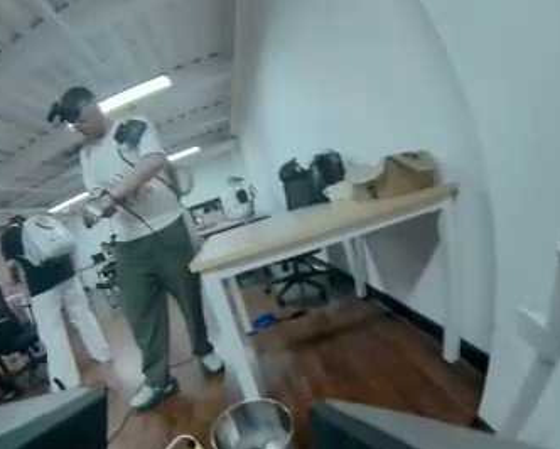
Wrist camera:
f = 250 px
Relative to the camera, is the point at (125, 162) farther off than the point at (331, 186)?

no

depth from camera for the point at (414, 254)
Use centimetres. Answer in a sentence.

The camera's distance to the point at (414, 254) comes out to 129.0 cm.

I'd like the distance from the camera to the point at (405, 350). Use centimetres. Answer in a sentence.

The point at (405, 350) is at a depth of 118.2 cm.

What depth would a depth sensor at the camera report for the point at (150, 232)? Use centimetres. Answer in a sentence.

Looking through the camera, the point at (150, 232) is about 118.9 cm away.

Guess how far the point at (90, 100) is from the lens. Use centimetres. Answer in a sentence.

The depth at the point at (90, 100) is 99.4 cm.

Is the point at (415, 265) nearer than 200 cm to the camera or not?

yes

